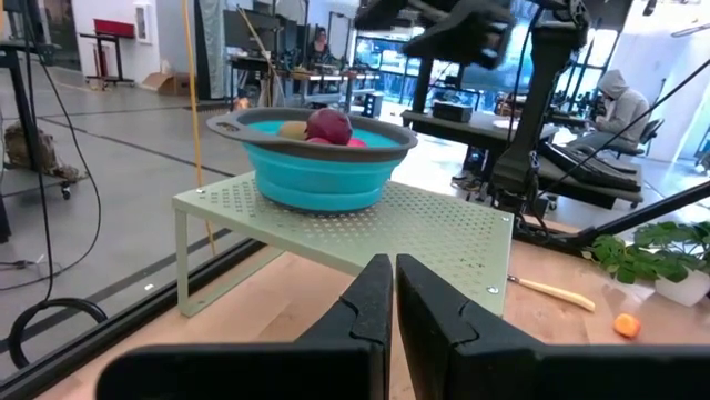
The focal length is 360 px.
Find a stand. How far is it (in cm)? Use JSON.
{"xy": [366, 227], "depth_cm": 34.7}
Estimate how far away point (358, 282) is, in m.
0.084
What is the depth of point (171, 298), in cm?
42.5
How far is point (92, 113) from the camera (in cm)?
455.5
